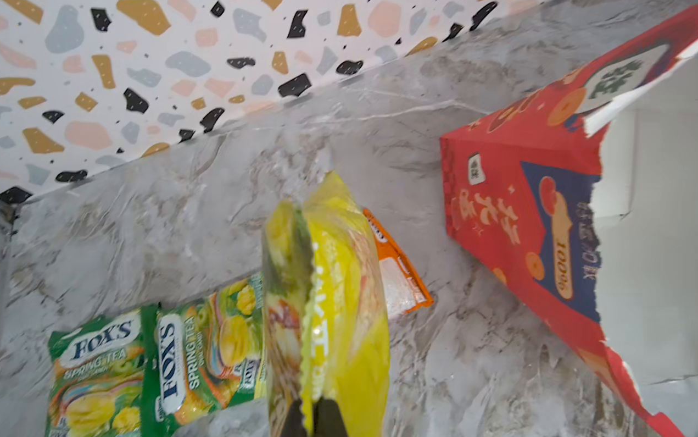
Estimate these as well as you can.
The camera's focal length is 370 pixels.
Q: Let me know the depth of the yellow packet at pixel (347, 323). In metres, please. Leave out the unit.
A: 0.10
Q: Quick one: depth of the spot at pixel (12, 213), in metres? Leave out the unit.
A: 0.57
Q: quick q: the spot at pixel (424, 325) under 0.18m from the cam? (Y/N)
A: N.
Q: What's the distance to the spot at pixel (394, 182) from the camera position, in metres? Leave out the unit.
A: 0.51
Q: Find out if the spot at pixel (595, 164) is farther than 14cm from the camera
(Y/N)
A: Y.
